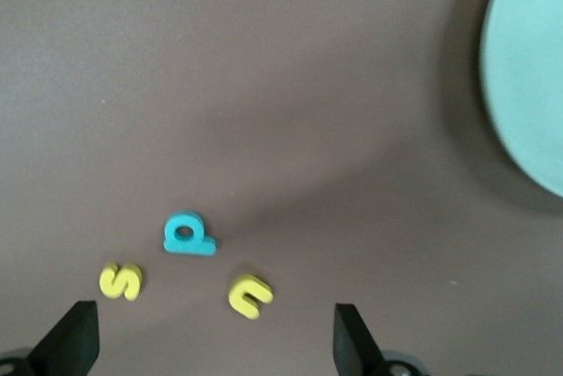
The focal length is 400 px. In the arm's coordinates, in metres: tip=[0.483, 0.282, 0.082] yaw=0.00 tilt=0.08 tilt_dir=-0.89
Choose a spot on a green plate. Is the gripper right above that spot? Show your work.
Green plate: at (544, 72)
Where the gripper would land: (219, 235)
Gap right in the picture ≈ 0.198 m
Gap up in the picture ≈ 0.100 m
Picture right, in the arm's axes = (cos(yaw), sin(yaw)) = (cos(0.00), sin(0.00)) = (1.000, 0.000)
Picture up, in the arm's axes = (-sin(yaw), cos(yaw)) = (0.000, 1.000)
Move = gap right * picture right + gap up * picture up = 0.198 * (1.000, 0.000) + 0.100 * (0.000, 1.000) = (0.198, 0.100) m
New position = tip + move = (0.483, 0.282) + (0.198, 0.100) = (0.681, 0.382) m
Length of the move = sqrt(0.198^2 + 0.100^2) = 0.222 m
Lined up (within 0.02 m)? 0.222 >= 0.02, so no
